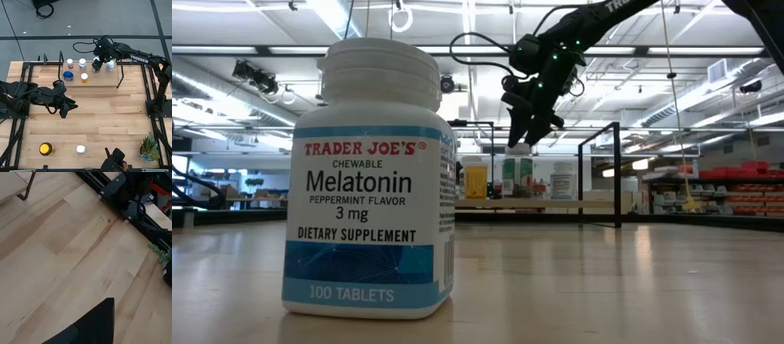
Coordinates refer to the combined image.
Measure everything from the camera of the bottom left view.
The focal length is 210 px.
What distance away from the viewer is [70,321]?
42.9 cm

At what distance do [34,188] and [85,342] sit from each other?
1.800 ft

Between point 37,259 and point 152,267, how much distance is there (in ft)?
1.081

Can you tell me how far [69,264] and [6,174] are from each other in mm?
223

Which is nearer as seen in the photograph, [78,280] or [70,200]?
[78,280]

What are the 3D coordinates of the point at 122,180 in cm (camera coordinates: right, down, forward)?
(12.2, -25.3, 69.0)

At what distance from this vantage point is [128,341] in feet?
1.500

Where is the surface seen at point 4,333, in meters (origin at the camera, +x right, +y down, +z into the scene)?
(-0.133, 0.128, 0.375)

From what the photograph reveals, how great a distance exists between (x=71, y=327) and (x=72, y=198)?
0.561 metres

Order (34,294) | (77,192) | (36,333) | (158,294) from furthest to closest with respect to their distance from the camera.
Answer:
1. (77,192)
2. (158,294)
3. (34,294)
4. (36,333)

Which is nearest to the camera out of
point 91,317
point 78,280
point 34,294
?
point 91,317

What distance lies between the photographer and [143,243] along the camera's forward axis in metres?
0.643

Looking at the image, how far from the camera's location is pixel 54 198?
0.573 meters

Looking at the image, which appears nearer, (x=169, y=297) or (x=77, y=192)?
(x=169, y=297)

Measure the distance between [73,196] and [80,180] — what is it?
0.079 m

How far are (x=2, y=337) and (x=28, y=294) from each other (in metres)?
0.087

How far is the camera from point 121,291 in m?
0.517

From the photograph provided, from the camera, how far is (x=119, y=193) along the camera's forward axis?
0.625 metres

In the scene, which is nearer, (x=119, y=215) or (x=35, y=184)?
(x=35, y=184)

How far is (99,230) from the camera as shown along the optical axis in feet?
1.926

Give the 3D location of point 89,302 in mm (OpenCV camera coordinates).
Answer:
(9, 99, 467)

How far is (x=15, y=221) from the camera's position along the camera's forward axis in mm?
491

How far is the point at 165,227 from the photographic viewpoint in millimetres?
729
